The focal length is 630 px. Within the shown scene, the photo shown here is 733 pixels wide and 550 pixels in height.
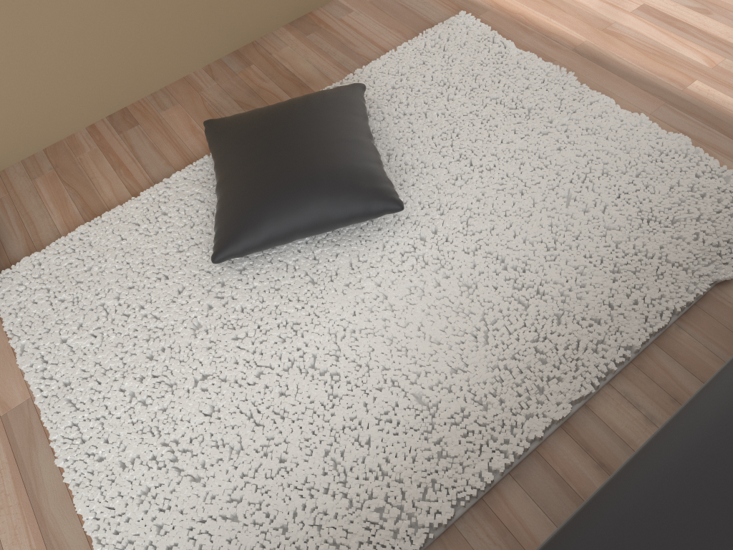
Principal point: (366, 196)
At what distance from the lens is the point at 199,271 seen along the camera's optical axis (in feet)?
6.18

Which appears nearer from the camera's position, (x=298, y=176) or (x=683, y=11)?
(x=298, y=176)

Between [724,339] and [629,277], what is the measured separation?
0.26 metres

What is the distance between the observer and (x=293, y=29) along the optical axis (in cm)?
270

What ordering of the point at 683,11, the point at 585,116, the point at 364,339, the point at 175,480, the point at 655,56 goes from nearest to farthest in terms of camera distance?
1. the point at 175,480
2. the point at 364,339
3. the point at 585,116
4. the point at 655,56
5. the point at 683,11

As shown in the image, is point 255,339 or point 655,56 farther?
point 655,56

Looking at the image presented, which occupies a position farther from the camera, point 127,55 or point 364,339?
point 127,55

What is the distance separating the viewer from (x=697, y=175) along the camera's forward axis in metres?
1.92

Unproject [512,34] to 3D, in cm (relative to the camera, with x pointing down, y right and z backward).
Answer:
(-65, 58, -251)

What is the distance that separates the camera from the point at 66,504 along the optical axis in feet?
5.00

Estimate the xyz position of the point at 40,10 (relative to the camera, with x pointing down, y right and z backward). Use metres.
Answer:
(-0.62, -1.08, -2.09)

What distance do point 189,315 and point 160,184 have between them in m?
0.55

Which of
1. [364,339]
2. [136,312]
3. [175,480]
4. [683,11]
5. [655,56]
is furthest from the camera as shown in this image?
[683,11]

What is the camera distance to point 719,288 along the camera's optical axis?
5.56ft

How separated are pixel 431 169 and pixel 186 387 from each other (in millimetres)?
984

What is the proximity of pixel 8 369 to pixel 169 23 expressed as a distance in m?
1.33

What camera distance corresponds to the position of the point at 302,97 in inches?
82.8

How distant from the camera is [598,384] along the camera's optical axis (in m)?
1.53

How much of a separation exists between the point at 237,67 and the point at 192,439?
1.51m

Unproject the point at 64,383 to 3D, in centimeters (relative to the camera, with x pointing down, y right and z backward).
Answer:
(51, -82, -171)

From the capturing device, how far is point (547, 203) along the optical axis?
1.91 m

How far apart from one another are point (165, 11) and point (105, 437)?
59.8 inches

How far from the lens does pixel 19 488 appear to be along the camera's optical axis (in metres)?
1.56
